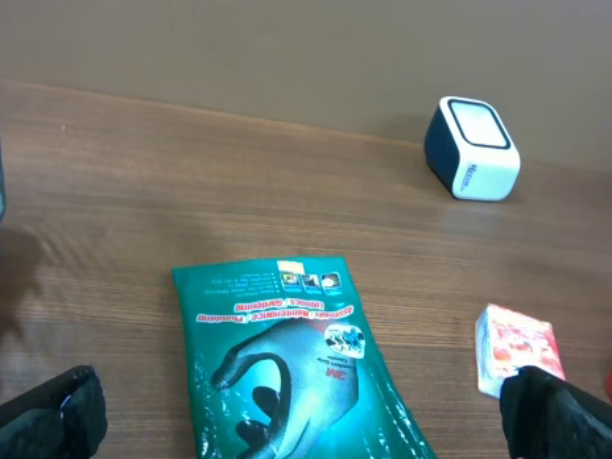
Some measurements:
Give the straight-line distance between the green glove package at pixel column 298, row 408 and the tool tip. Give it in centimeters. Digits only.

16.3

